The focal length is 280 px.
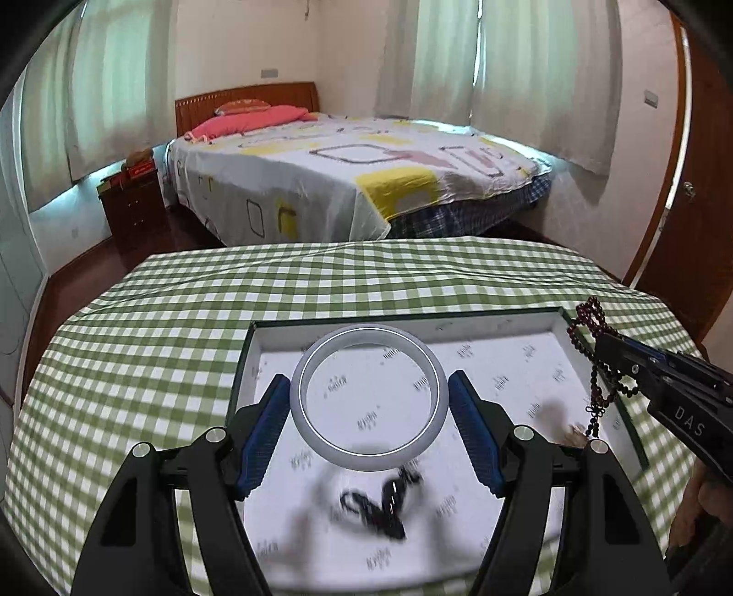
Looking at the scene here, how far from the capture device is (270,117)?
62.31 inches

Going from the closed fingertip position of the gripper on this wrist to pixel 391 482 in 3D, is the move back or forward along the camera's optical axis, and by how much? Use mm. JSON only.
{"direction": "forward", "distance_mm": 37}

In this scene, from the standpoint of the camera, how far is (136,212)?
131.6 cm

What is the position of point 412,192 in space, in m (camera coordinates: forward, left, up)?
(0.528, -0.085, 0.230)

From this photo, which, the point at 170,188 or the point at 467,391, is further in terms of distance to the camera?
the point at 170,188

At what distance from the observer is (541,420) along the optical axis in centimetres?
20.3

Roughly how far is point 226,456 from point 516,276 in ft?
1.471

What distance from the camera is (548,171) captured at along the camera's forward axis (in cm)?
121.9

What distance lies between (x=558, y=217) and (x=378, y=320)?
66.35 inches

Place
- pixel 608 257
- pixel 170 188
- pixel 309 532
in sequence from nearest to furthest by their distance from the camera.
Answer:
pixel 309 532 → pixel 608 257 → pixel 170 188

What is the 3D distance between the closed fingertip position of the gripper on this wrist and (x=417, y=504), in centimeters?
11.1

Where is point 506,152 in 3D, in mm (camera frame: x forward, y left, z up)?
(1154, -696, 787)

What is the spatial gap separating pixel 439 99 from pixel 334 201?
1544mm

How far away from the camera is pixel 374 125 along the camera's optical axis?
1.390m

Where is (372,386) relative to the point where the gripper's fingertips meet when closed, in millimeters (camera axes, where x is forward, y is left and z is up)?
(102, -2, -33)

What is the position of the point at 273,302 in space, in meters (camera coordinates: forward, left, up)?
(0.311, 0.111, 0.004)

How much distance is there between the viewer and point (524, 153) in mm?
1283

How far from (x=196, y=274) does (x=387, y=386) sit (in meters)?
0.350

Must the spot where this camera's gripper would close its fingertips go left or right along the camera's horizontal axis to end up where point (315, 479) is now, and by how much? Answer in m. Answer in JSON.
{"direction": "left", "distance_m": 0.039}

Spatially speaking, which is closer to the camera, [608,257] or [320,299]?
[320,299]

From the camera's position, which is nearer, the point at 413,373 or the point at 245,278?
the point at 413,373

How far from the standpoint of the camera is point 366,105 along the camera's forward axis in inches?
74.84

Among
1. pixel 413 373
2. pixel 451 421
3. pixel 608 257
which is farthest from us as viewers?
pixel 608 257

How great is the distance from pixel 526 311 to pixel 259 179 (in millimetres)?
677

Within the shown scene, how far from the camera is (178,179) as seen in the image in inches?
51.86

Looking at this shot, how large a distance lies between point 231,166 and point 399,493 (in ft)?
3.128

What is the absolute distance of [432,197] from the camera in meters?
0.575
